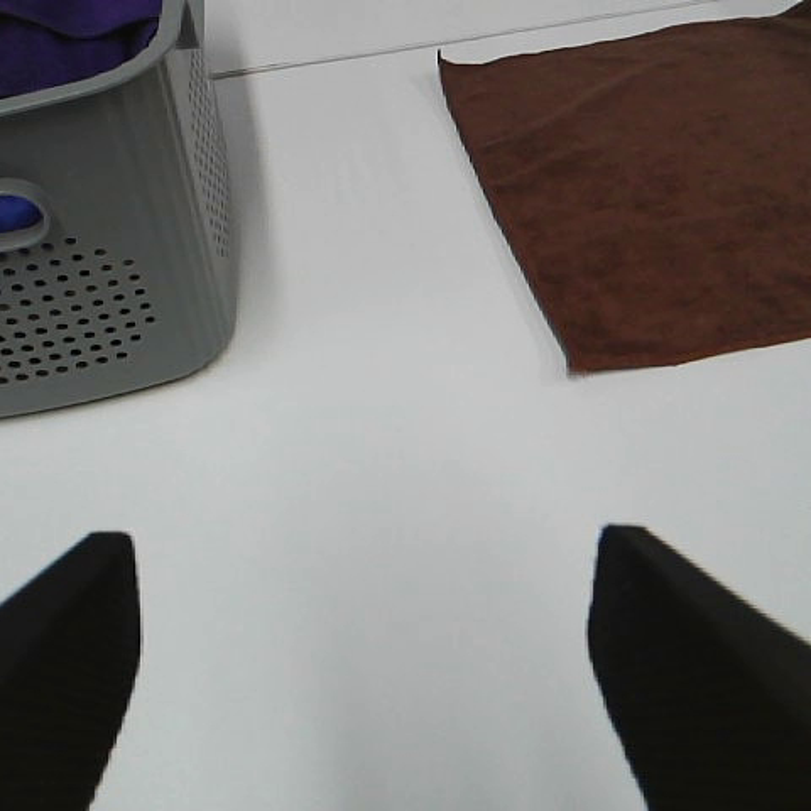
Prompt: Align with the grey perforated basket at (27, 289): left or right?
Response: Confirmed: left.

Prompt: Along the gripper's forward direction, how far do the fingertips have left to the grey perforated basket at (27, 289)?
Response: 27.8 cm along the approach axis.

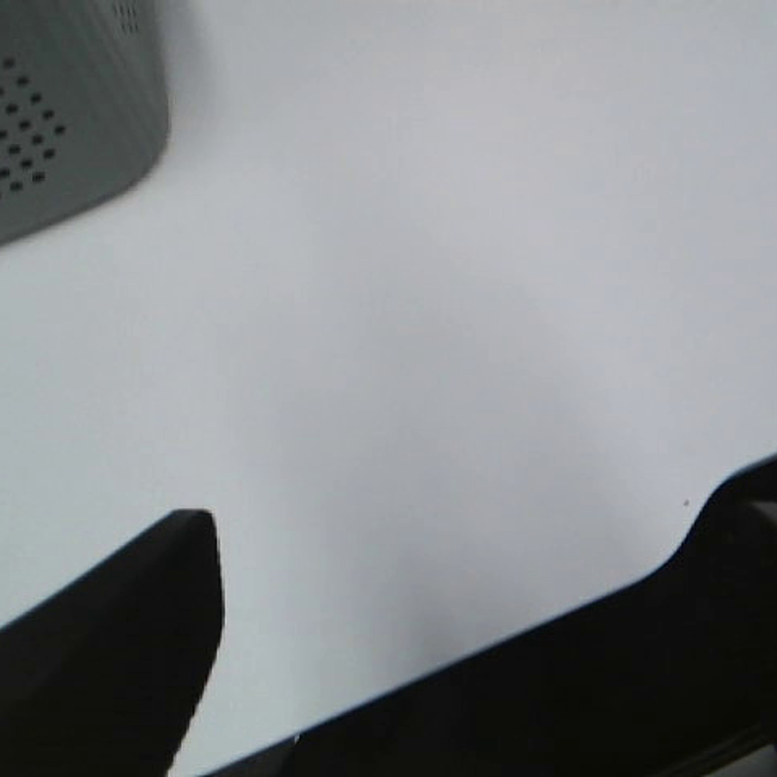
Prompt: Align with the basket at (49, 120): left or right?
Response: Confirmed: left.

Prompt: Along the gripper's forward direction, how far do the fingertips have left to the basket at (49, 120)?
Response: 25.6 cm along the approach axis.

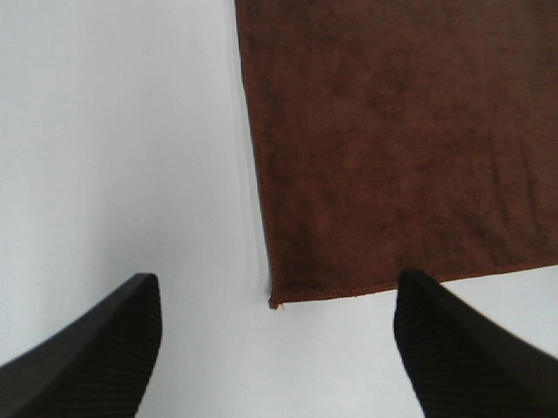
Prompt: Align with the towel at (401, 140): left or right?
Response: Confirmed: right.

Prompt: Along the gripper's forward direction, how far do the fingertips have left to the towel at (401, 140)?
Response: 19.2 cm along the approach axis.

